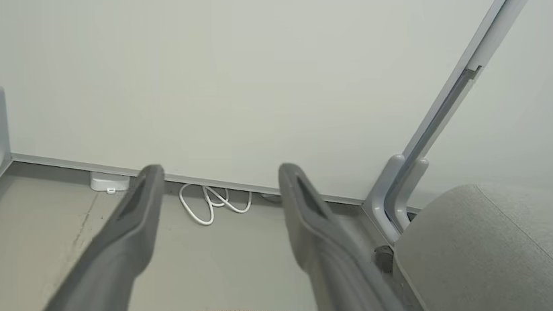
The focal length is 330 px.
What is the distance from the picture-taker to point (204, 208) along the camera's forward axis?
2.742 feet

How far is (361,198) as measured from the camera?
971mm

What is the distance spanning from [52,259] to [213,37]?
53.3cm

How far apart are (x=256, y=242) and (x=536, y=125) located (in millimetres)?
805

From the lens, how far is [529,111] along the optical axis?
91.0 cm

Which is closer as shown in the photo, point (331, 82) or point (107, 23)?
point (107, 23)

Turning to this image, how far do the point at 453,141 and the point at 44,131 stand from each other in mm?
1007

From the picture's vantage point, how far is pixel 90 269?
6.5 centimetres

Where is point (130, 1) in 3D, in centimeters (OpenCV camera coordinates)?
(-26.3, -28.1, 55.7)

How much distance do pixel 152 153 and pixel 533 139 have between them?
1.014m

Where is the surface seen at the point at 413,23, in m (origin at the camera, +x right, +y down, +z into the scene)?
(0.283, -0.275, 0.713)

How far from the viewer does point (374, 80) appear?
2.517 ft

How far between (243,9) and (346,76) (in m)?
0.272

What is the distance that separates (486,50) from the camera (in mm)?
789

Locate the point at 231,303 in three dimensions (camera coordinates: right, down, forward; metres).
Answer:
(-0.088, 0.293, 0.642)

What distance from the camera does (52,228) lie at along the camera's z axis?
626 millimetres

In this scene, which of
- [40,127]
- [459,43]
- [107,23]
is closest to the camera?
[107,23]

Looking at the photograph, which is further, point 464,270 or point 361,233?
point 361,233

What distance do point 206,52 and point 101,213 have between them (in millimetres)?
433

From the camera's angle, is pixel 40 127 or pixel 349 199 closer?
pixel 40 127

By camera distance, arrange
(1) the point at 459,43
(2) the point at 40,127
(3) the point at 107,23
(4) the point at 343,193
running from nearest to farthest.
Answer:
(3) the point at 107,23
(2) the point at 40,127
(1) the point at 459,43
(4) the point at 343,193

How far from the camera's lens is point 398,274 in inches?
28.71

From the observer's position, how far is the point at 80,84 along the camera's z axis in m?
0.613
